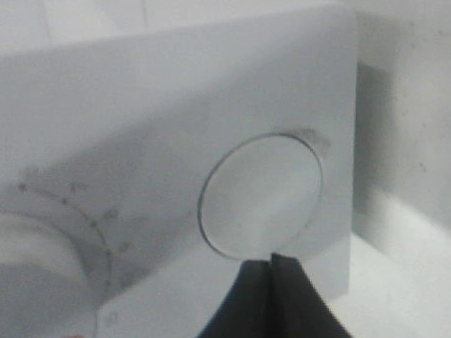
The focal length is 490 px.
The round button appears at a camera distance of 130 millimetres.
The round button measures 37 millimetres across.
